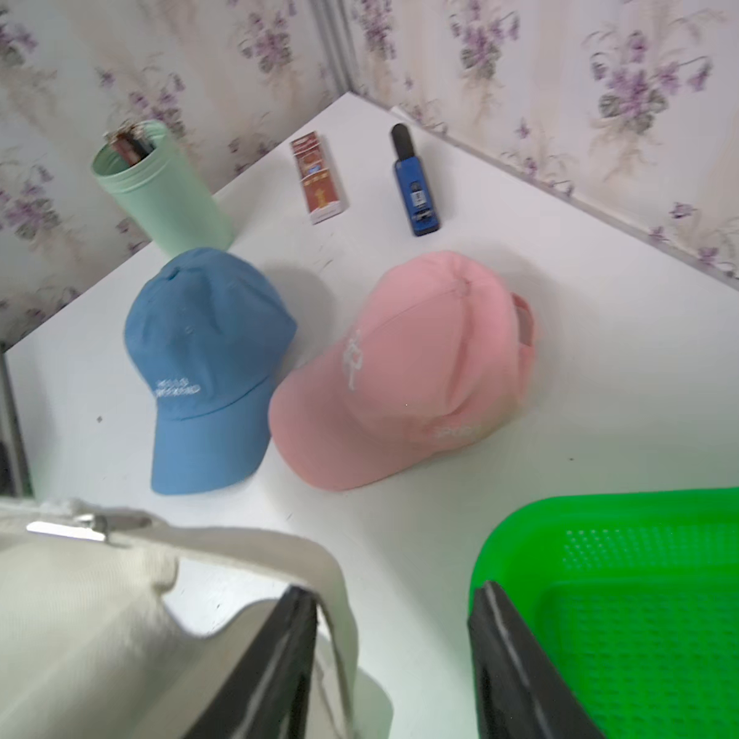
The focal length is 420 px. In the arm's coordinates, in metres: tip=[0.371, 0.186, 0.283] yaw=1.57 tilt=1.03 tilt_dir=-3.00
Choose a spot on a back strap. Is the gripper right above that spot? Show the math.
Back strap: pixel (335, 576)
Spot straight below the gripper: (469, 629)
Offset right in the image ≈ -0.017 m
Offset up in the image ≈ 0.007 m
Image right, in the arm's axes = (cos(yaw), sin(yaw)) = (cos(1.57), sin(1.57)) = (0.001, 1.000)
Image up, in the arm's axes = (-sin(yaw), cos(yaw)) = (-1.000, 0.001)
Move = offset right * image right + offset up * image up = -0.017 * (0.001, 1.000) + 0.007 * (-1.000, 0.001) = (-0.007, -0.017) m
Goal = tip + move = (0.371, 0.186) + (-0.007, -0.017) = (0.364, 0.169) m
Distance to move = sqrt((-0.007)^2 + (-0.017)^2) = 0.018 m
Lined up (within 0.02 m)? 0.018 < 0.02, so yes
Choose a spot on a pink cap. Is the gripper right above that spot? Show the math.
Pink cap: pixel (406, 377)
Spot straight below the gripper: (469, 629)
Offset right in the image ≈ -0.030 m
Offset up in the image ≈ 0.170 m
Image right, in the arm's axes = (cos(yaw), sin(yaw)) = (cos(1.57), sin(1.57)) = (0.001, 1.000)
Image up, in the arm's axes = (-sin(yaw), cos(yaw)) = (-1.000, 0.001)
Move = offset right * image right + offset up * image up = -0.030 * (0.001, 1.000) + 0.170 * (-1.000, 0.001) = (-0.170, -0.030) m
Goal = tip + move = (0.371, 0.186) + (-0.170, -0.030) = (0.201, 0.156) m
Distance to move = sqrt((-0.170)^2 + (-0.030)^2) = 0.173 m
Lined up (within 0.02 m)? 0.173 >= 0.02, so no
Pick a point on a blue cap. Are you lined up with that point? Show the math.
Blue cap: pixel (201, 358)
Spot straight below the gripper: (469, 629)
Offset right in the image ≈ -0.238 m
Offset up in the image ≈ 0.216 m
Image right, in the arm's axes = (cos(yaw), sin(yaw)) = (cos(1.57), sin(1.57)) = (0.001, 1.000)
Image up, in the arm's axes = (-sin(yaw), cos(yaw)) = (-1.000, 0.001)
Move = offset right * image right + offset up * image up = -0.238 * (0.001, 1.000) + 0.216 * (-1.000, 0.001) = (-0.216, -0.238) m
Goal = tip + move = (0.371, 0.186) + (-0.216, -0.238) = (0.155, -0.052) m
Distance to move = sqrt((-0.216)^2 + (-0.238)^2) = 0.321 m
Lined up (within 0.02 m)? 0.321 >= 0.02, so no
